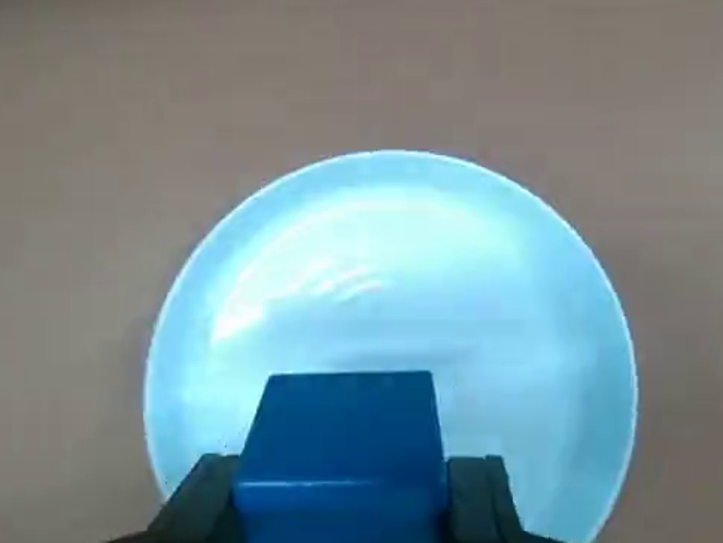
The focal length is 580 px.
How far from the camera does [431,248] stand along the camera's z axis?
9.23 inches

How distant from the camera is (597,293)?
225mm

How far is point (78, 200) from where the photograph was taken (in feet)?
0.772

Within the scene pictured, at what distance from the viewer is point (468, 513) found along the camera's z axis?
4.43 inches

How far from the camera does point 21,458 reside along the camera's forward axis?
227 mm

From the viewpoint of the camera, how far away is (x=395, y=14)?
9.69 inches

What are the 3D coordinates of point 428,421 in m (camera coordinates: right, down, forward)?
(0.016, 0.036, 0.138)

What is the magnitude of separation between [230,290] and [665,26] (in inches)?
8.61

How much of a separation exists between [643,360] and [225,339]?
174 mm

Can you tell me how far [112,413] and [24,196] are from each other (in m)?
0.093

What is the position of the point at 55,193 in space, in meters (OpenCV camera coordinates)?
(-0.121, -0.031, 0.235)

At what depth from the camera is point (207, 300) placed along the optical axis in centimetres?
22.4

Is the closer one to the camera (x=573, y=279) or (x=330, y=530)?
(x=330, y=530)

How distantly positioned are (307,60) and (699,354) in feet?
0.684

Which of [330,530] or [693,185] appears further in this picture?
[693,185]

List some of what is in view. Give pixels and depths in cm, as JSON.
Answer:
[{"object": "blue plate", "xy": [501, 309], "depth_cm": 23.4}, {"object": "blue cube", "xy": [339, 504], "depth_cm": 11.8}]

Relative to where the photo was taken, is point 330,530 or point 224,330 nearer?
point 330,530

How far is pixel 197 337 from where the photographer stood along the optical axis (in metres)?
0.223
